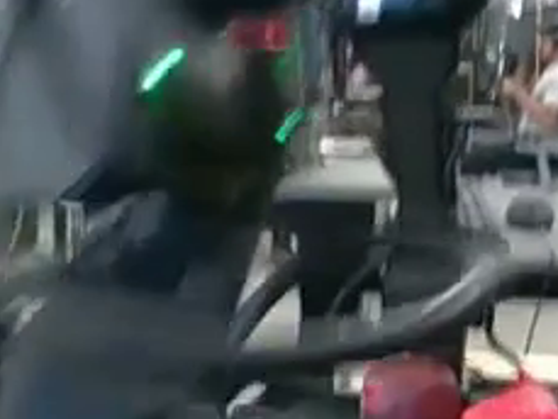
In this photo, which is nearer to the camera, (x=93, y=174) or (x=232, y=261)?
(x=93, y=174)

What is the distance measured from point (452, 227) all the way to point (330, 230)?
0.474 m

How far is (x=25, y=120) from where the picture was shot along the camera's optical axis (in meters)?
0.178

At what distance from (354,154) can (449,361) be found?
27.98 inches

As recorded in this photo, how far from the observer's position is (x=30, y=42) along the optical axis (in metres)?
0.180

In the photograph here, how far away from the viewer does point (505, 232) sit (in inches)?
47.01

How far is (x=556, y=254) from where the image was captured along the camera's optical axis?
1.083 m

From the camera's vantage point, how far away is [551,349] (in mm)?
1080

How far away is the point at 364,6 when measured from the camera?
47.7 centimetres

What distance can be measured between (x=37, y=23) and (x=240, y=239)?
0.092 m

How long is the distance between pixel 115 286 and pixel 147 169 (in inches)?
1.79

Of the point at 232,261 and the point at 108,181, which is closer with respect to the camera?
the point at 108,181

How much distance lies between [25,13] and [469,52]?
353 mm

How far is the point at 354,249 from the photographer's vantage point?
1.080 metres

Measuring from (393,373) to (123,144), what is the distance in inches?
20.37

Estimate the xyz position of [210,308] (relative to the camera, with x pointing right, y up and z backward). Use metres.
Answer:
(-0.021, -0.030, -0.235)

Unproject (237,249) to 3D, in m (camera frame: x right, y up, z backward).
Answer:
(-0.013, -0.012, -0.243)

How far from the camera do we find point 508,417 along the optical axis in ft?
1.934

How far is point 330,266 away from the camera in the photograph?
1.093 metres

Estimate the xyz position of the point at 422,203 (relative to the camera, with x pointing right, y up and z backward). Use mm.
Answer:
(99, 3, -588)
